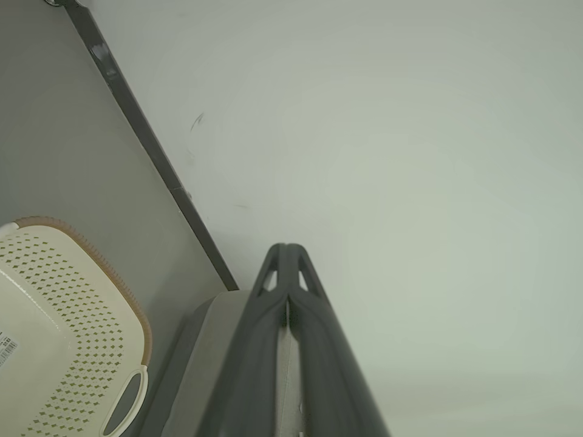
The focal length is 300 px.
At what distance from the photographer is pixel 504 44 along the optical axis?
61.5cm

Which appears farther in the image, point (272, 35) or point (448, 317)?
point (448, 317)

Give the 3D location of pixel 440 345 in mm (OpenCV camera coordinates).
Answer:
(617, 525, 1178)

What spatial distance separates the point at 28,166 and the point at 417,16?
2.693 feet

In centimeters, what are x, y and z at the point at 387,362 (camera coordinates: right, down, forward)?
(43.3, 65.0, 129.0)

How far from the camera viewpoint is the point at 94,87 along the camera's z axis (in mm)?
709

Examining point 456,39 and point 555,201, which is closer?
point 456,39

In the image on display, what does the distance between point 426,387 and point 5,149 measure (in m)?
1.719

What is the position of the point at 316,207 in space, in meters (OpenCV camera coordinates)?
(0.078, -0.035, 0.895)

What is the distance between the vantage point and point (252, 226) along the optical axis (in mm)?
966

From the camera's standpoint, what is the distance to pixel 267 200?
90.4 cm

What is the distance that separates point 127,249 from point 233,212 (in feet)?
1.067

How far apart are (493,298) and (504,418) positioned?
96.4 centimetres

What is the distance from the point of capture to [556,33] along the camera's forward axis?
1.928 feet

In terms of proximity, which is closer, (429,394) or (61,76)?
(61,76)

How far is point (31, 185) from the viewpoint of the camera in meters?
0.526

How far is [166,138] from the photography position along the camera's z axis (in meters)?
0.830

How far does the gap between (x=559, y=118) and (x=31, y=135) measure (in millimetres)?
1132

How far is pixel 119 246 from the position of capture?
70.4 centimetres

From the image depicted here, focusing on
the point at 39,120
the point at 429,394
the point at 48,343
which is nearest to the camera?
the point at 48,343

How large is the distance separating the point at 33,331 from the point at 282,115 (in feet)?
2.230

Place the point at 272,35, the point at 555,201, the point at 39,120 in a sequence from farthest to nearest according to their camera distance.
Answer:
1. the point at 555,201
2. the point at 272,35
3. the point at 39,120

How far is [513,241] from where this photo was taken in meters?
0.869
